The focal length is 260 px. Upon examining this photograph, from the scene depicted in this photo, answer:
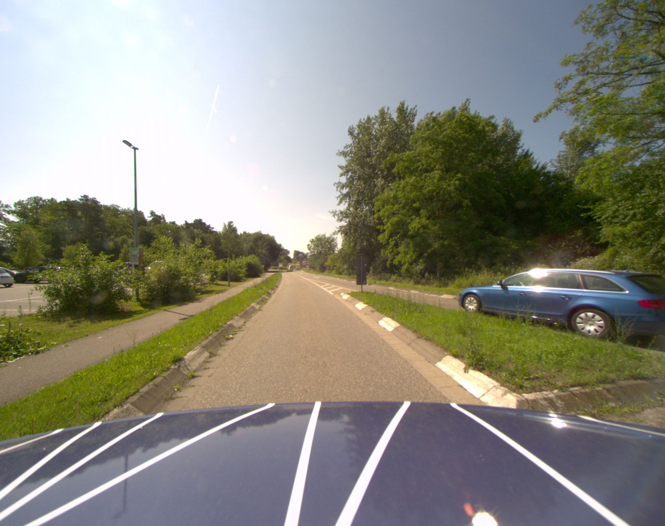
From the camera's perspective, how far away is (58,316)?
9329 millimetres

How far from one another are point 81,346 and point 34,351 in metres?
0.80

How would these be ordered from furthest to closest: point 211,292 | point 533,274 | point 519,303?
point 211,292 → point 533,274 → point 519,303

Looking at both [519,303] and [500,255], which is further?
[500,255]

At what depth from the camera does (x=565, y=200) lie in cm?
1972

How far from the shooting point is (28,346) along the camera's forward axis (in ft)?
18.1

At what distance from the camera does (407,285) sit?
2138cm

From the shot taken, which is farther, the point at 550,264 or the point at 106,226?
the point at 106,226

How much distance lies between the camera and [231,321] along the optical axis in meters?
7.16

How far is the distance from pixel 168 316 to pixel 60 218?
8522cm

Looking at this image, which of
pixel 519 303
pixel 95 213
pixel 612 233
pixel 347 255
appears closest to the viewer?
pixel 519 303

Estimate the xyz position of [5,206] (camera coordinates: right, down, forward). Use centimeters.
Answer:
(-9030, -1549, 6786)

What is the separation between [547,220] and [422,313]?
70.9 feet

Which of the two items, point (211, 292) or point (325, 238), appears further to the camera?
point (325, 238)

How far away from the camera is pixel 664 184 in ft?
29.5

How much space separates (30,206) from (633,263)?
11556 cm

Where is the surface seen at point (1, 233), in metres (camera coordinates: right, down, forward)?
(-87.61, -7.73, 64.95)

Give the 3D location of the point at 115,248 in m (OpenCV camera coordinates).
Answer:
(-55.54, -3.75, 64.16)

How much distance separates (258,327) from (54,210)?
97.3m

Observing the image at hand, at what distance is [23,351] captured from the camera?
535 cm

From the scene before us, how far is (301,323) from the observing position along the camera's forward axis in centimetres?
772

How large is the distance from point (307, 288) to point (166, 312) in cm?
970

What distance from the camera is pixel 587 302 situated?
18.2 feet
